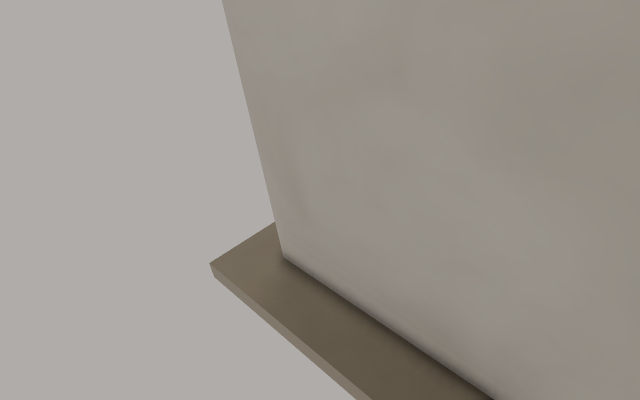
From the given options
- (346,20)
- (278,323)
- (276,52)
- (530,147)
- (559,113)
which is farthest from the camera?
(278,323)

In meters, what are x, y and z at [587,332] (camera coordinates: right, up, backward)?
(0.332, -0.164, -0.551)

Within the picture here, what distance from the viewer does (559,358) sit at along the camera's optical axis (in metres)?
0.606

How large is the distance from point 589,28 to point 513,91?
9.3 cm

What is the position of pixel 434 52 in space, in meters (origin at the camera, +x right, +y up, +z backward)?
(0.134, 0.173, -0.521)

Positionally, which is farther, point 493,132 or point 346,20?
point 346,20

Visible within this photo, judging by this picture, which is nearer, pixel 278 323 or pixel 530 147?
pixel 530 147

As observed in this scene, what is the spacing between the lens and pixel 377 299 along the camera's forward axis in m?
0.891

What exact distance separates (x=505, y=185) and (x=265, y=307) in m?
0.639

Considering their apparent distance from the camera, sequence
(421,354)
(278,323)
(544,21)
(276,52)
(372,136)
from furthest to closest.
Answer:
(278,323), (421,354), (276,52), (372,136), (544,21)

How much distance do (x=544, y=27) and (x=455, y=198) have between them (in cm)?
24.8

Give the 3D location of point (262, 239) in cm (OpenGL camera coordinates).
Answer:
(-15.7, -10.8, -121.1)

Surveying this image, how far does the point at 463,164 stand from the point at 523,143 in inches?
3.48

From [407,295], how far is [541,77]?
47.1 cm

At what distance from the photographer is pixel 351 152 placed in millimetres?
727

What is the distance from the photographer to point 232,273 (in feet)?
3.656

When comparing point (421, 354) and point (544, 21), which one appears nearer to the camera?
point (544, 21)

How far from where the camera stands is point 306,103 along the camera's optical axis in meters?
0.754

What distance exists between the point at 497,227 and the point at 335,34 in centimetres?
34.4

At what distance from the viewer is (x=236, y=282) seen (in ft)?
3.561

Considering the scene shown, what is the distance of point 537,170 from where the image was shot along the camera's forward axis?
49.6cm

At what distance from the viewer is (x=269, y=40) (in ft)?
2.448

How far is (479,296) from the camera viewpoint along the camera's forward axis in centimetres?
66.5
